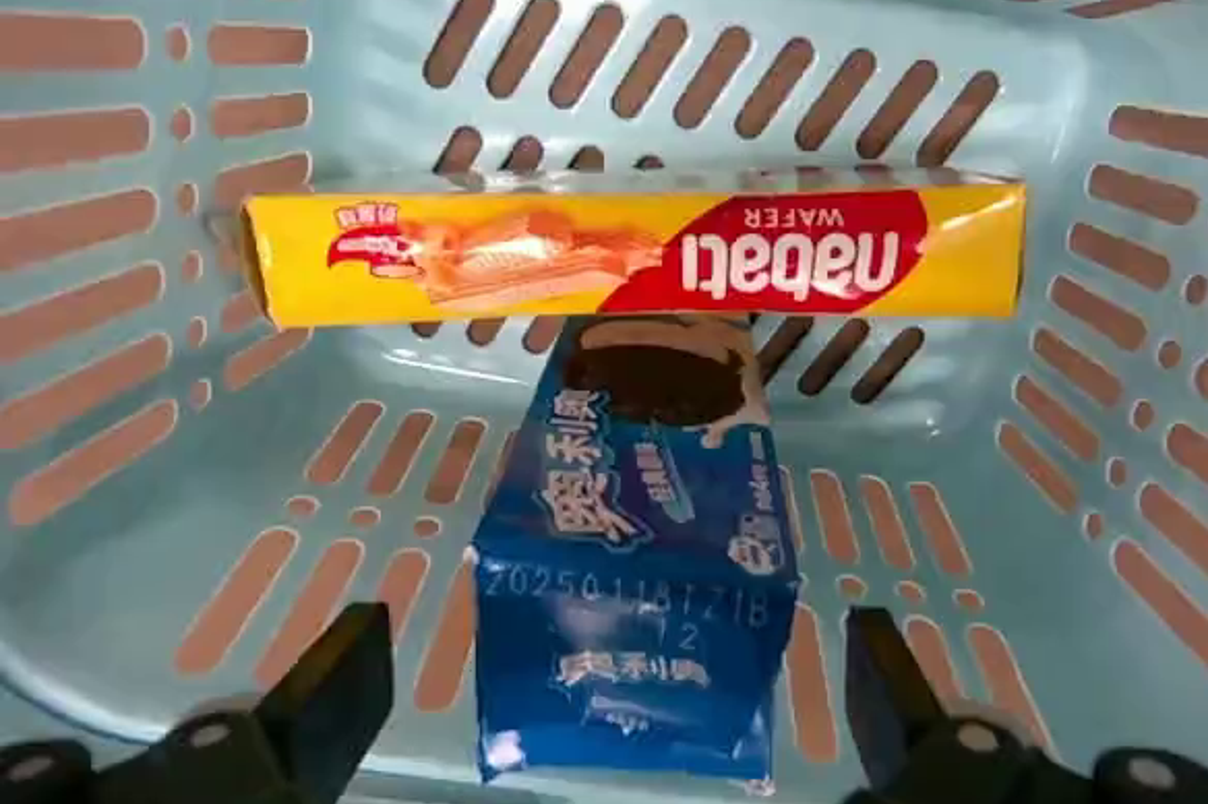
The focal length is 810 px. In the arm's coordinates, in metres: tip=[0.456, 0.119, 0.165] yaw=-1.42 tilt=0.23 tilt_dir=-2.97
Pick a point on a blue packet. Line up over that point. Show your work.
Blue packet: pixel (631, 600)
Spot straight below the gripper: (623, 620)
Error right in the image ~ 0.003 m
Error up in the image ~ 0.013 m
Image right, in the arm's axes = (cos(yaw), sin(yaw)) = (cos(-1.42), sin(-1.42)) = (0.150, -0.989)
Image up, in the arm's axes = (-sin(yaw), cos(yaw)) = (0.989, 0.150)
Move = error right * image right + error up * image up = 0.003 * (0.150, -0.989) + 0.013 * (0.989, 0.150) = (0.013, -0.001) m
New position = tip + move = (0.456, 0.119) + (0.013, -0.001) = (0.469, 0.118) m
Length of the move = sqrt(0.013**2 + (-0.001)**2) = 0.013 m
Lined up to begin with (within 0.02 m)? 0.013 < 0.02, so yes
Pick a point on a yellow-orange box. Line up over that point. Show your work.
Yellow-orange box: pixel (631, 253)
Spot straight below the gripper: (623, 620)
Error right in the image ~ 0.000 m
Error up in the image ~ 0.058 m
Image right, in the arm's axes = (cos(yaw), sin(yaw)) = (cos(-1.42), sin(-1.42)) = (0.150, -0.989)
Image up, in the arm's axes = (-sin(yaw), cos(yaw)) = (0.989, 0.150)
Move = error right * image right + error up * image up = 0.000 * (0.150, -0.989) + 0.058 * (0.989, 0.150) = (0.057, 0.009) m
New position = tip + move = (0.456, 0.119) + (0.057, 0.009) = (0.513, 0.128) m
Length of the move = sqrt(0.057**2 + 0.009**2) = 0.058 m
Lined up to begin with (within 0.02 m)? 0.058 >= 0.02, so no
